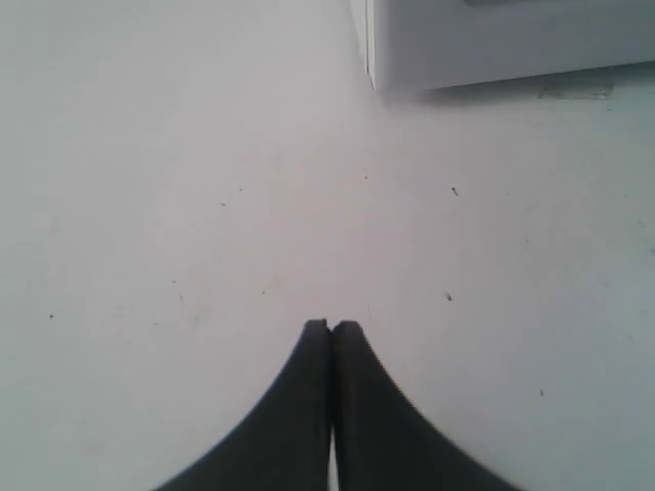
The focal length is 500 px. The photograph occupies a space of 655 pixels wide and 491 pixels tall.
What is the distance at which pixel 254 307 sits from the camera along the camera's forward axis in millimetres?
263

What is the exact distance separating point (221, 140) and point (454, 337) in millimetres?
217

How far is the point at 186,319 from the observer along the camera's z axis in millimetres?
261

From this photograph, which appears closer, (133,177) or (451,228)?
(451,228)

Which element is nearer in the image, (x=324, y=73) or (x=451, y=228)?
(x=451, y=228)

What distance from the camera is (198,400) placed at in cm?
23.0

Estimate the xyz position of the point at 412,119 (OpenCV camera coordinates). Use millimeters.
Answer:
(63, -75, 366)

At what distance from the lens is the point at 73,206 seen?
32.9cm

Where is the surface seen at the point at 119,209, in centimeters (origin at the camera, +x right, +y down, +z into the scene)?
(-13.2, -0.9, 32.3)

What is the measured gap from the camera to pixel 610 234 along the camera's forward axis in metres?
0.277

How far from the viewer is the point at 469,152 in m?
0.335

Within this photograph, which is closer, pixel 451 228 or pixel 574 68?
pixel 451 228

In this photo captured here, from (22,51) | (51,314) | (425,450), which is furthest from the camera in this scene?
(22,51)

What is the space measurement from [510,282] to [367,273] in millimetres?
73

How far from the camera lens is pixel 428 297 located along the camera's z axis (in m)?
0.259

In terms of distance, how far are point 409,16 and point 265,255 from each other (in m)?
0.169

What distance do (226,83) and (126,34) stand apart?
0.146 m

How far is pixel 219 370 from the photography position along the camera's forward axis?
23.9 cm

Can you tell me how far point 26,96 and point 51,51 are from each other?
0.074 meters

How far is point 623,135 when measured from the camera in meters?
0.335

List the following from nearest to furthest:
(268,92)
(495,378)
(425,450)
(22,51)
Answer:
(425,450), (495,378), (268,92), (22,51)

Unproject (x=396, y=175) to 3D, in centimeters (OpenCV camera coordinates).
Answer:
(4.6, -3.1, 32.5)

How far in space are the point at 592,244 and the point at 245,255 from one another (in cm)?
19.0
